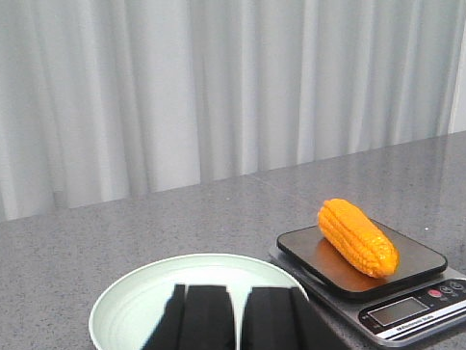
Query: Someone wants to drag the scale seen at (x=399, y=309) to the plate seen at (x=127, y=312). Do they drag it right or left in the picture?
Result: Left.
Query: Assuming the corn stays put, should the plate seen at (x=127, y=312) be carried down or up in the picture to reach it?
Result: Up.
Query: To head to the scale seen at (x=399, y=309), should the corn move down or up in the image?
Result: Down.
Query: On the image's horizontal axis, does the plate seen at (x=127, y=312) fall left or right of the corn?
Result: Left.
